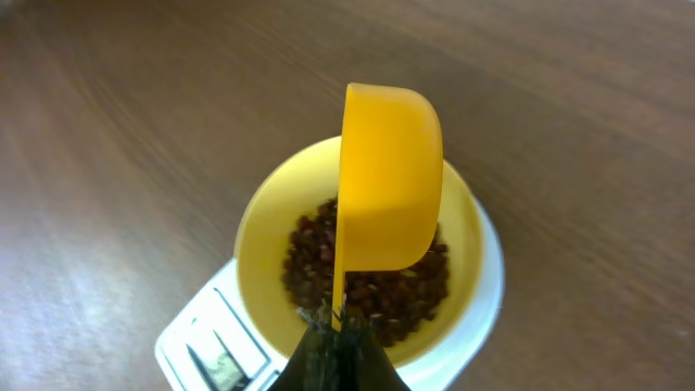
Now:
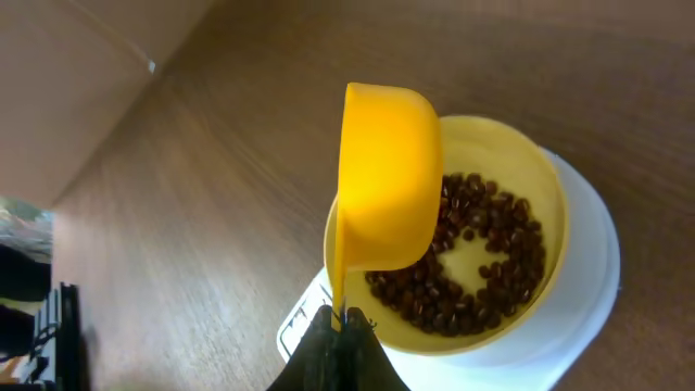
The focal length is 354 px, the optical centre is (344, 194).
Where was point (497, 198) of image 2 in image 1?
hidden
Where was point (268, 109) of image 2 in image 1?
[169, 81]
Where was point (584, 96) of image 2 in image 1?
[485, 132]
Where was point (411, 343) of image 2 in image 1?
hidden
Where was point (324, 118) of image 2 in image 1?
[235, 105]
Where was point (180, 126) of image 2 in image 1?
[44, 77]
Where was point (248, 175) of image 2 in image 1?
[135, 153]
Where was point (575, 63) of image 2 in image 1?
[480, 101]
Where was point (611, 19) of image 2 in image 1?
[511, 69]
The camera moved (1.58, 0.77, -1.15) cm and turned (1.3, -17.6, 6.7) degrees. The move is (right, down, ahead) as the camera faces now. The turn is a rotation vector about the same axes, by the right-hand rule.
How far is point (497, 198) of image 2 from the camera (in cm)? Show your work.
Match in image 1: hidden, so can't triangulate
Estimated depth ≈ 19.6 cm
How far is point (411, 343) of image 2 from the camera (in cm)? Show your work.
Match in image 1: hidden, so can't triangulate
Estimated depth ≈ 15.7 cm
